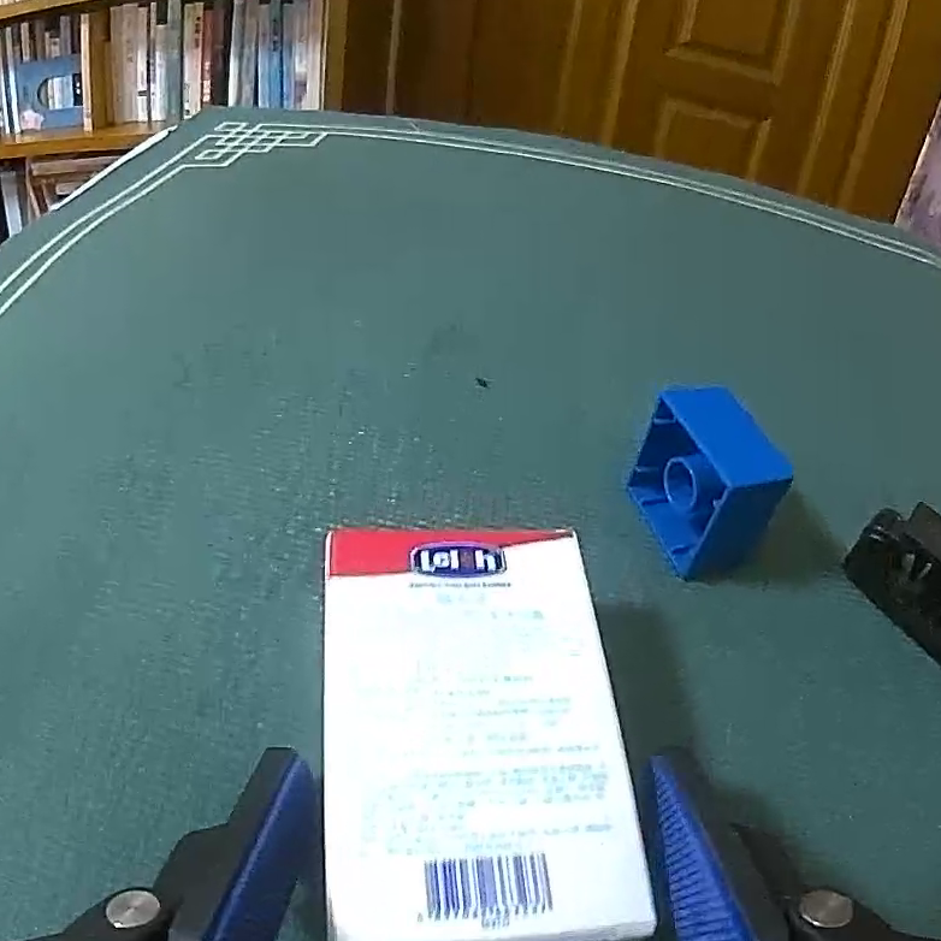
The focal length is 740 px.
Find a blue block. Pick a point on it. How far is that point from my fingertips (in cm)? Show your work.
Where the fingertips would meet: at (471, 768), depth ≈ 13.1 cm
Blue block: at (708, 485), depth ≈ 15.5 cm
Ahead = object depth - fingertip depth = 15.5 - 13.1 = 2.4 cm
Right of the fingertips ≈ 5.1 cm
Down from the fingertips ≈ -5.4 cm
Total distance = √(ahead² + right² + down²) = √(2.4² + 5.1² + (-5.4)²) = 7.8 cm
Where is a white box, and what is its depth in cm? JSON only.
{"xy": [480, 811], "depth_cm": 10.3}
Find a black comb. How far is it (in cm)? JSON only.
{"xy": [928, 578], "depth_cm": 15.4}
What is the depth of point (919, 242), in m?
0.395
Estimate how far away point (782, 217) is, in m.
0.366
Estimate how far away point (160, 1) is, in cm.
78.5
